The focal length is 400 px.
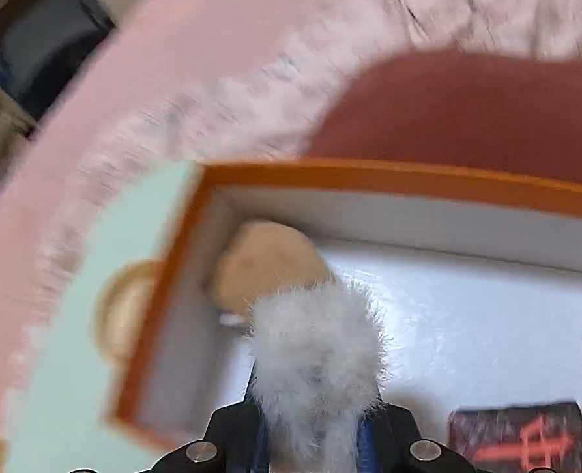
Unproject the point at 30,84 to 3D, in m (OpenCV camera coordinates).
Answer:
(-1.078, -0.656, 1.325)

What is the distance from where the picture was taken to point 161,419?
175 mm

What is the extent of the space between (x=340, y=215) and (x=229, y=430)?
0.14 meters

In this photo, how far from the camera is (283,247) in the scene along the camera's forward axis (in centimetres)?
20.9

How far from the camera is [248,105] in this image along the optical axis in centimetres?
42.2

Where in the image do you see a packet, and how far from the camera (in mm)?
(516, 440), 130 mm

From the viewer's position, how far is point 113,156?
368 mm

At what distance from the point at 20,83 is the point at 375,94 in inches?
64.85

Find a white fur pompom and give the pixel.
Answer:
(314, 359)

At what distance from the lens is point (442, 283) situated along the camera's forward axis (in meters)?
0.20

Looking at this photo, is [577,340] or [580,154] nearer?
[577,340]

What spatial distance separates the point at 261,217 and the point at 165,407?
0.381 feet

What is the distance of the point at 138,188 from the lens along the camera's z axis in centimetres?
32.2

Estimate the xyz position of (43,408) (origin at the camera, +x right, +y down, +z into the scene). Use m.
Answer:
(-0.196, 0.128, 0.249)

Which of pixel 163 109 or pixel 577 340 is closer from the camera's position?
pixel 577 340

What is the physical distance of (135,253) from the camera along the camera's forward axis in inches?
11.34

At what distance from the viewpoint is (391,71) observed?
0.925ft

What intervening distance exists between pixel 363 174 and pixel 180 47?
0.73 meters
